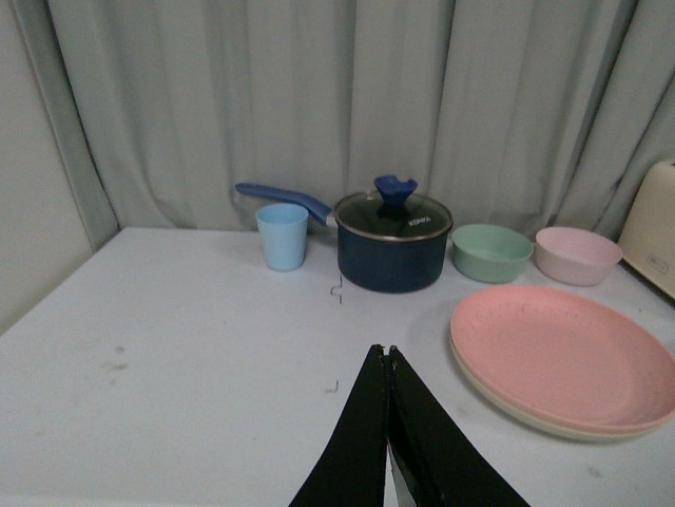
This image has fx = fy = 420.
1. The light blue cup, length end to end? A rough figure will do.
10 centimetres.
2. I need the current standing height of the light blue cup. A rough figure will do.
9 centimetres.
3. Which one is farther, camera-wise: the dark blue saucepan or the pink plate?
The dark blue saucepan.
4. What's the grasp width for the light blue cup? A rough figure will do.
6 centimetres.
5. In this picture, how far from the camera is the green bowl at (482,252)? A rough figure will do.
69 centimetres.
